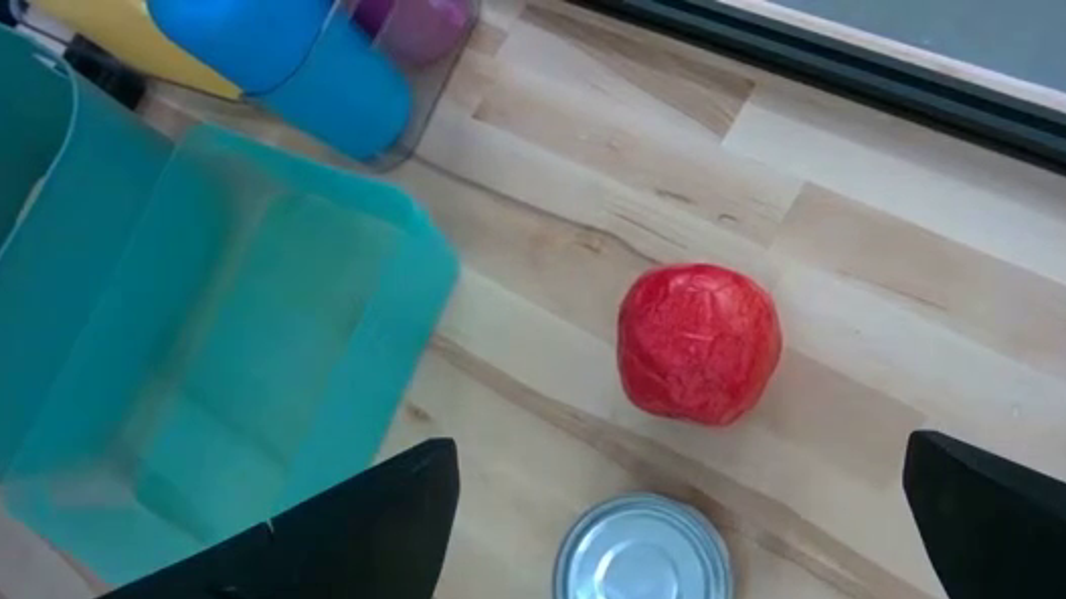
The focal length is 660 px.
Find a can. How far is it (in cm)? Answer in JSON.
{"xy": [640, 587], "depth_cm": 30.6}
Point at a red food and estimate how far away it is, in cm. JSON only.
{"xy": [696, 343], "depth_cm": 28.0}
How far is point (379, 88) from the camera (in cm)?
40.3
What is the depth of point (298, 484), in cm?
34.4
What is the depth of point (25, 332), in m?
0.36
